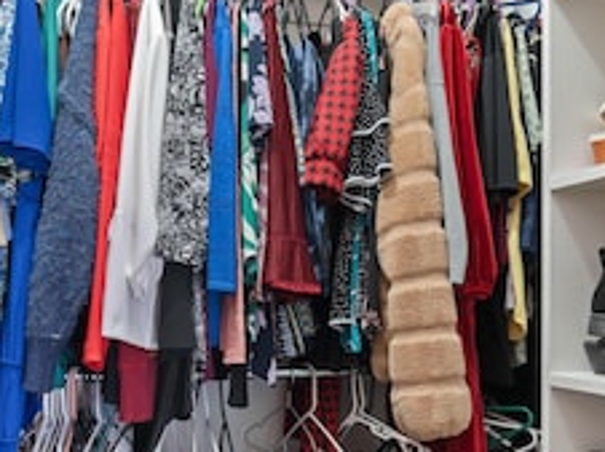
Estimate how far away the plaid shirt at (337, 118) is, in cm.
124.2
